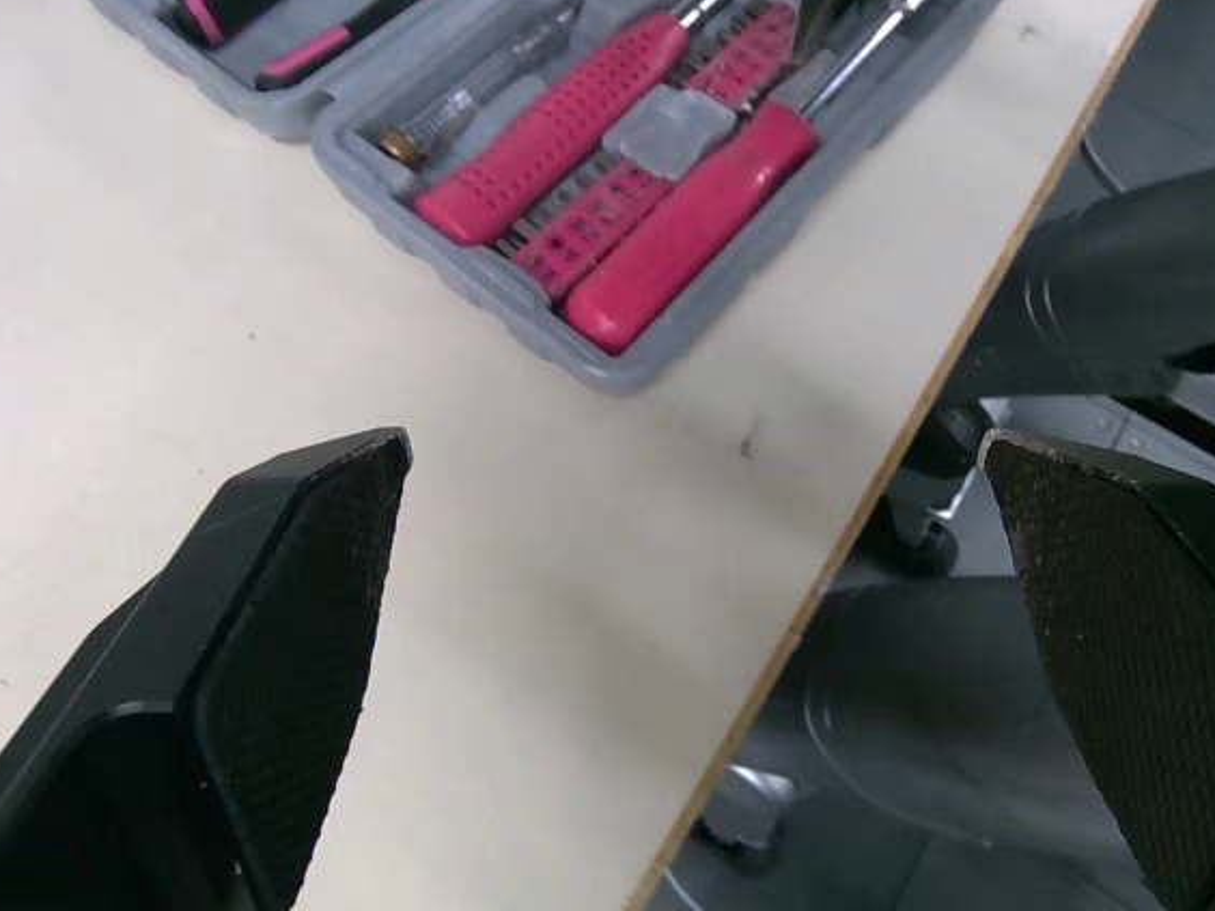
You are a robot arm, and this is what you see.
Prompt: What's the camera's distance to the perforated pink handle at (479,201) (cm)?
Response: Roughly 23.0 cm from the viewpoint.

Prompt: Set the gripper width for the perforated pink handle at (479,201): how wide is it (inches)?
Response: Around 0.8 in across.

